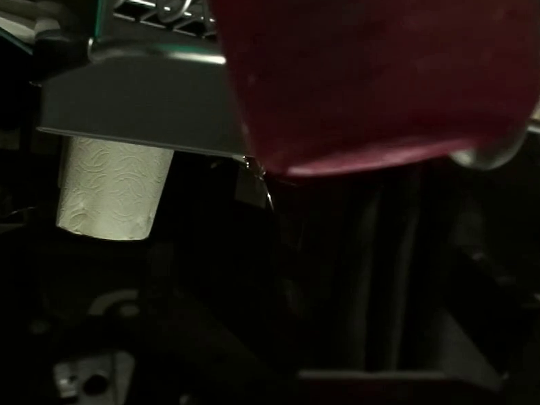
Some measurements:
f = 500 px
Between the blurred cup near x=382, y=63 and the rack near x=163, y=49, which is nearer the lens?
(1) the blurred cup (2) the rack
1

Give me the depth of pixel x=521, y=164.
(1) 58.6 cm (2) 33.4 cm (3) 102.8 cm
2

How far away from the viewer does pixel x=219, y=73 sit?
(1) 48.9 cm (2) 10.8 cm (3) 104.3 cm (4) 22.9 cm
1

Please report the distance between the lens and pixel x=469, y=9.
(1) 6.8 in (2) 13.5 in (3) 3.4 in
3

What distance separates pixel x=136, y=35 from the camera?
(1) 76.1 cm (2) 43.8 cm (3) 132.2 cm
2

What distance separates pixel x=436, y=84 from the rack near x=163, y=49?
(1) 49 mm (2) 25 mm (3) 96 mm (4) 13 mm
3

